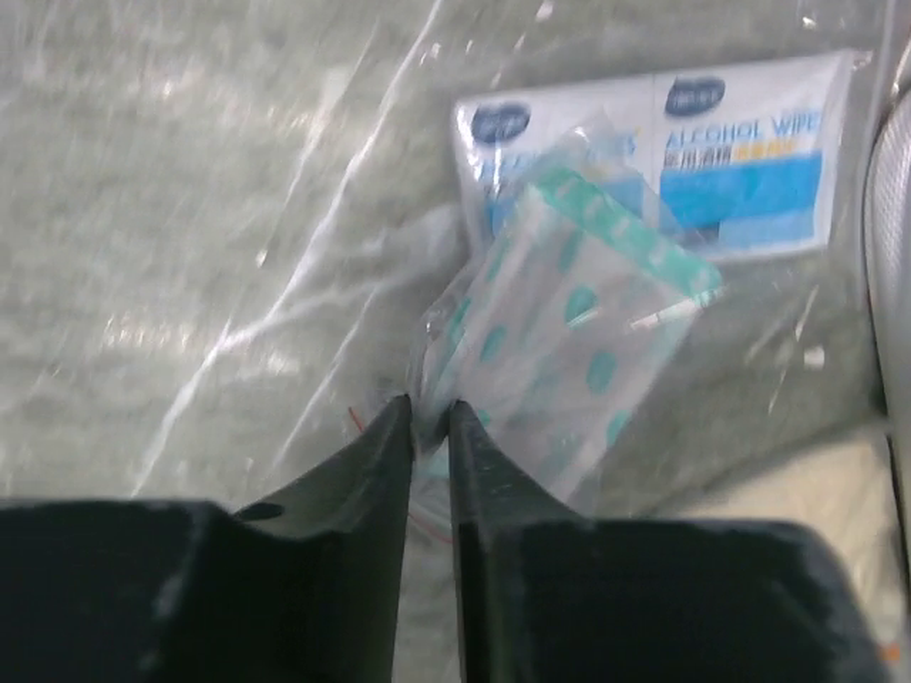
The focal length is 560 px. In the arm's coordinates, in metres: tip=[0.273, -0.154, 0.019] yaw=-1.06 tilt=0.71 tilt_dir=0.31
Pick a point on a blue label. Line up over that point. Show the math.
Blue label: pixel (501, 124)
Going straight down, the gripper lands at: (431, 411)
Error right in the image ≈ 0.018 m
Error up in the image ≈ 0.073 m
Image right, in the arm's axes = (cos(yaw), sin(yaw)) = (cos(-1.06), sin(-1.06)) = (0.489, -0.872)
Image up, in the arm's axes = (-sin(yaw), cos(yaw)) = (0.872, 0.489)
Move = error right × image right + error up × image up = 0.018 × (0.489, -0.872) + 0.073 × (0.872, 0.489) = (0.072, 0.020) m
New position = tip + move = (0.273, -0.154) + (0.072, 0.020) = (0.345, -0.134) m
Length of the move = √(0.072² + 0.020²) = 0.075 m
Lined up before the move (within 0.02 m)? 0.075 ≥ 0.02, so no
